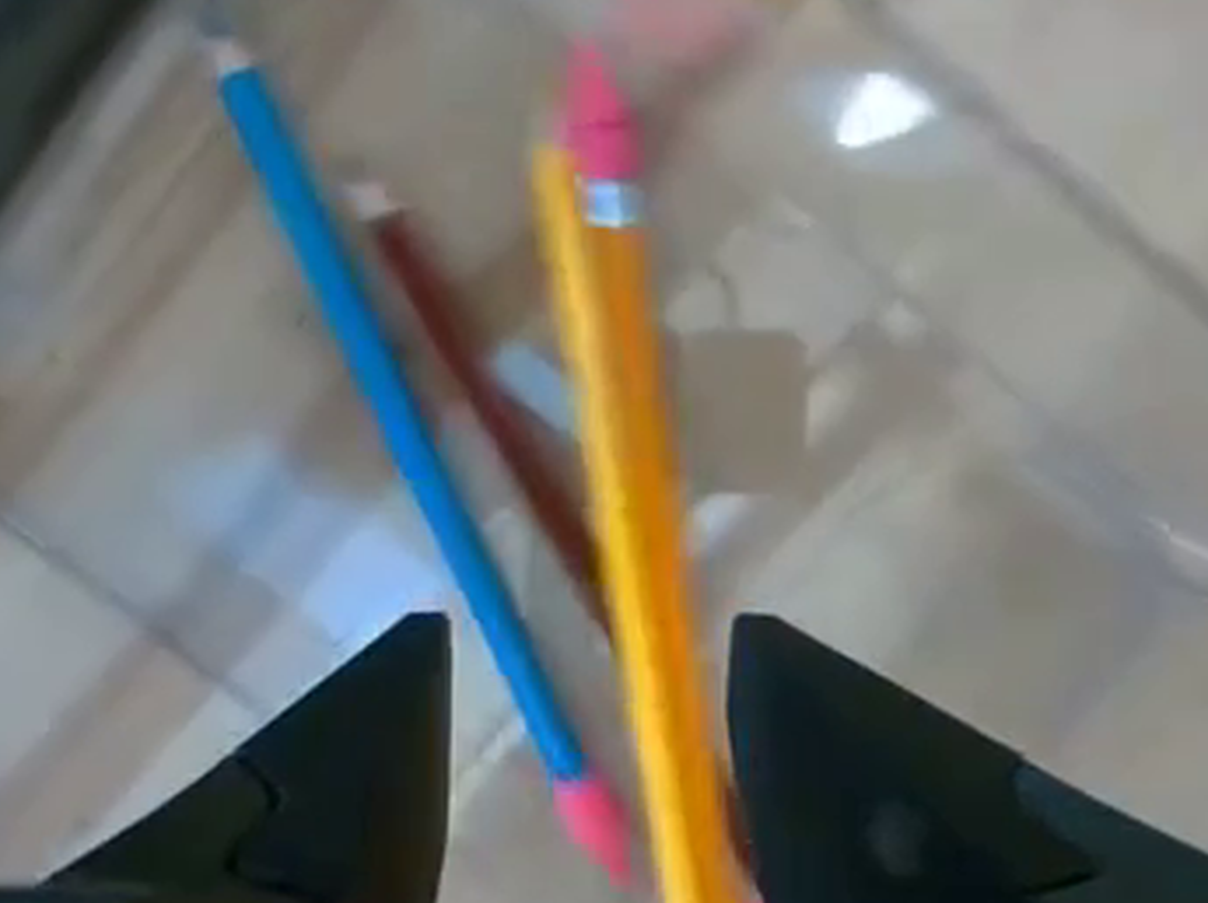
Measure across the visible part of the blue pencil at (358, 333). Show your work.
Real size ≈ 18.8 cm
Opposite edges: (217, 41), (621, 876)
Size in the image = sqrt((621 - 217)^2 + (876 - 41)^2) = 928 px
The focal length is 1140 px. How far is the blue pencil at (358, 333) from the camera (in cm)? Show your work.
Distance from the camera = focal length * real size / size in the image = 1140 * 18.8 / 928 = 23.1 cm
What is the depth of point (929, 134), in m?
0.214
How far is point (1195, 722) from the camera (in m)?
0.233
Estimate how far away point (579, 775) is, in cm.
23.4
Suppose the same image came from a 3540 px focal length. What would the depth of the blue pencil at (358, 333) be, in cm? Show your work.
Distance from the camera = focal length * real size / size in the image = 3540 * 18.8 / 928 = 71.7 cm
